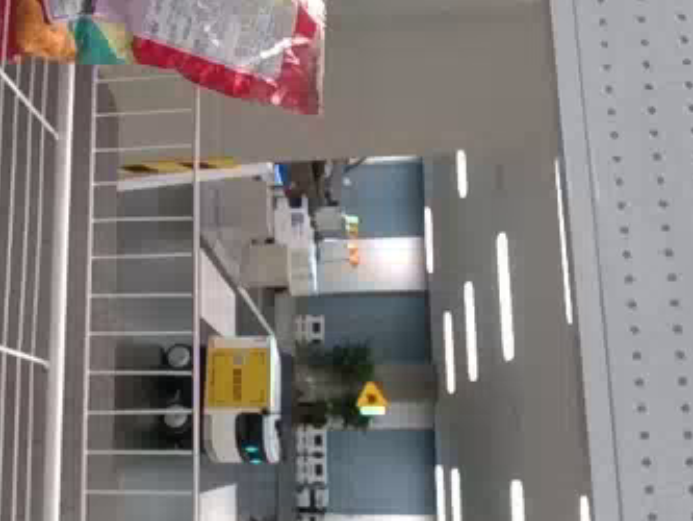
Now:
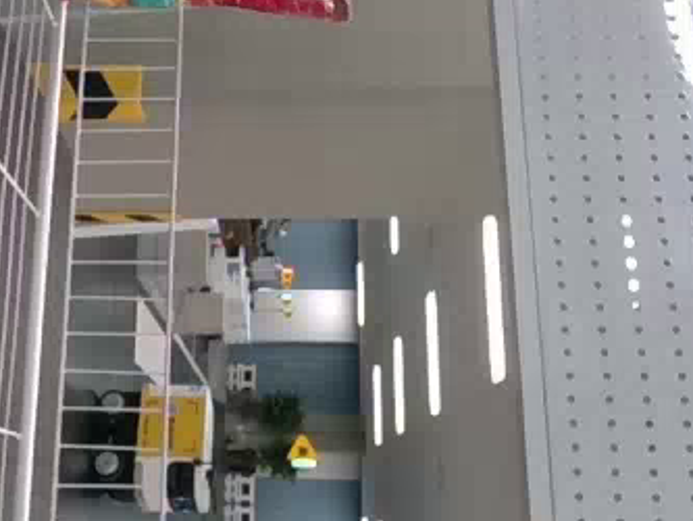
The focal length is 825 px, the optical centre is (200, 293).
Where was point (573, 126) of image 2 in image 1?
[631, 10]
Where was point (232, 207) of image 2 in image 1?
[286, 149]
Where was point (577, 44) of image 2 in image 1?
out of view
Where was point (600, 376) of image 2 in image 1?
[664, 279]
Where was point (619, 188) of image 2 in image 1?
[685, 75]
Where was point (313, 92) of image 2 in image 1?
[363, 21]
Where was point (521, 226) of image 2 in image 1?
[573, 121]
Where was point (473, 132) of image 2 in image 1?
[536, 54]
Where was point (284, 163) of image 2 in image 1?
[337, 100]
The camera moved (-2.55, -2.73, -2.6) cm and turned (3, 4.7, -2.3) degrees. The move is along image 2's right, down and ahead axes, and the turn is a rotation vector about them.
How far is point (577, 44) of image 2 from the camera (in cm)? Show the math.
Same point in image 1: out of view, so can't triangulate
Depth by eye ≈ 61.7 cm
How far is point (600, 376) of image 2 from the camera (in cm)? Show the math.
Same point in image 1: (664, 279)
Lens distortion: small
Corrected for the turn = (664, 279) rotated by (-3, -4.7, 2.3) degrees = (578, 338)
Parallax in y = 338 - 376 = -38 px
Pixels from centre = 338 - 293 = 45 px
Depth = (focal length × move down - pixels from centre × move ahead) / parallax = (825 × (-2.73) - 45 × (-2.6)) / (-38) = (-2252.25 - (-117)) / (-38) = -2135.25 / (-38) = 56.2 cm
